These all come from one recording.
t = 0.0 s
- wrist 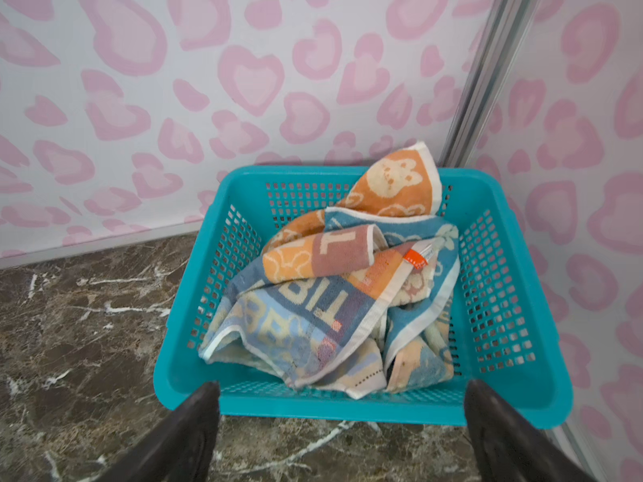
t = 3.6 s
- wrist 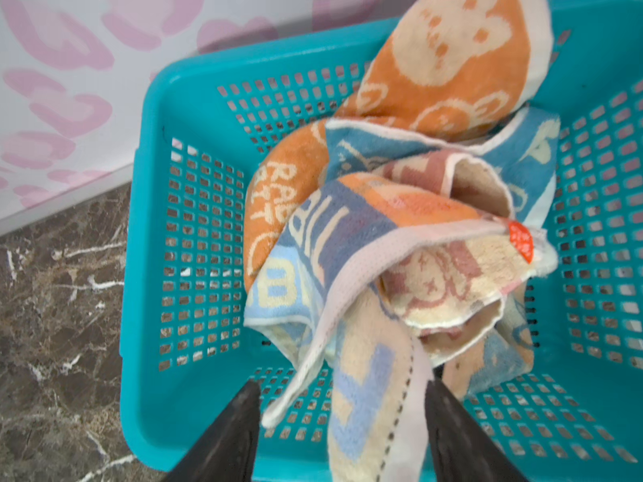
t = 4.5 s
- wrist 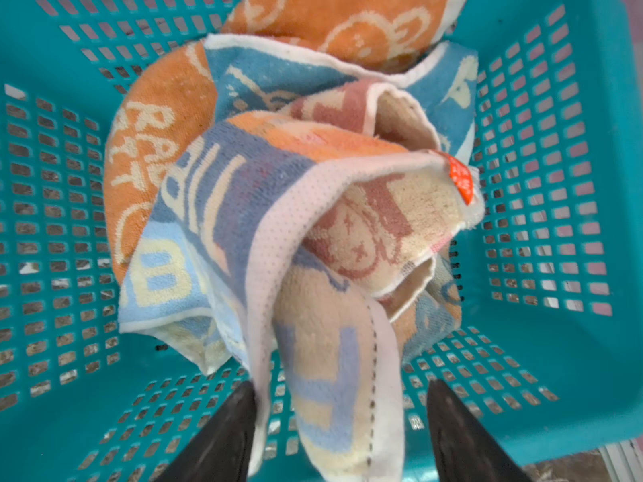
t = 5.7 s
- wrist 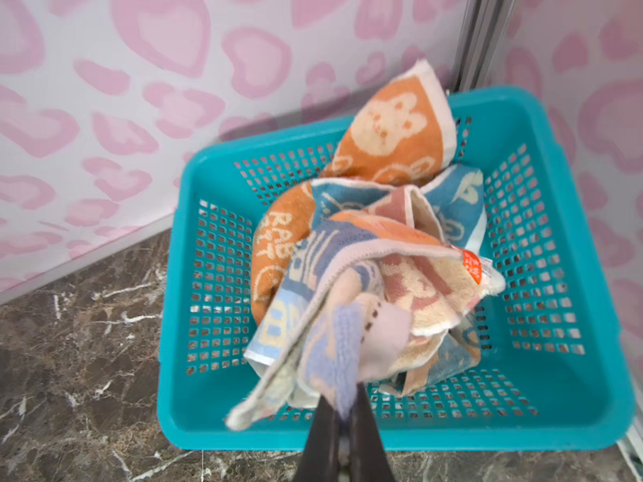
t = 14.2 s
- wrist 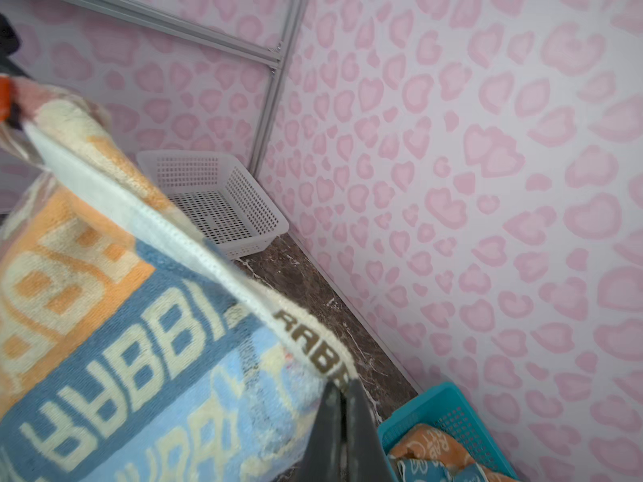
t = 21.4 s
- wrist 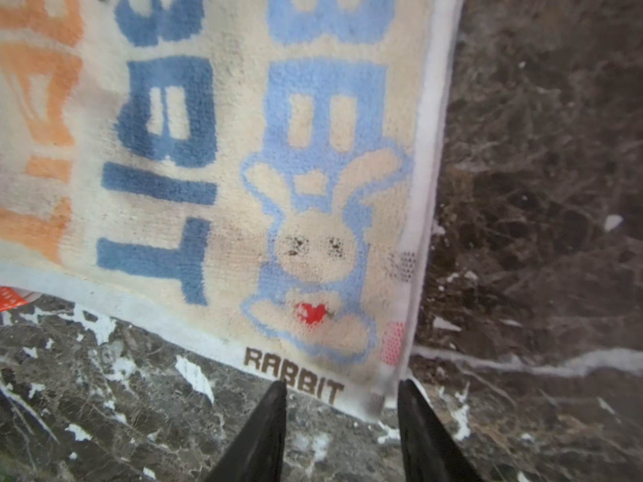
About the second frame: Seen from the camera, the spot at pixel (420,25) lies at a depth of 15.6 cm.
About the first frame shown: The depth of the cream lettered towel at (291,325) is 30.9 cm.
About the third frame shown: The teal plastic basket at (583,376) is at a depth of 13.4 cm.
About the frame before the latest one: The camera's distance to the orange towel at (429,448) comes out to 53.1 cm.
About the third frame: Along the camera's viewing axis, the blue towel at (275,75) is 14.7 cm out.
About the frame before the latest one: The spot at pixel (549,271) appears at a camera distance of 46.0 cm.
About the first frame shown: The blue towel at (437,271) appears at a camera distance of 33.3 cm.
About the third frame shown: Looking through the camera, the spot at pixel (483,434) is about 6.4 cm away.
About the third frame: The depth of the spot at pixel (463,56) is 16.9 cm.
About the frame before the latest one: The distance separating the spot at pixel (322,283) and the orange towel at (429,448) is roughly 43.6 cm.
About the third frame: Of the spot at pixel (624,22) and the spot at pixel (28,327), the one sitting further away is the spot at pixel (28,327).
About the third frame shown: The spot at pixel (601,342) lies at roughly 13.7 cm from the camera.
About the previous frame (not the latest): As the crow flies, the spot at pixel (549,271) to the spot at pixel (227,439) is 57.0 cm.
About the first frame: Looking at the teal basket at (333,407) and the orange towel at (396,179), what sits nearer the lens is the teal basket.
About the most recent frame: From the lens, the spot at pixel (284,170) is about 9.6 cm away.
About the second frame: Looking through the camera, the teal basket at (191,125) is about 23.2 cm away.
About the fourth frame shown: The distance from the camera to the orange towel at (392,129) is 23.6 cm.
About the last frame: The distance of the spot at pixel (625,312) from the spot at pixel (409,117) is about 9.3 cm.
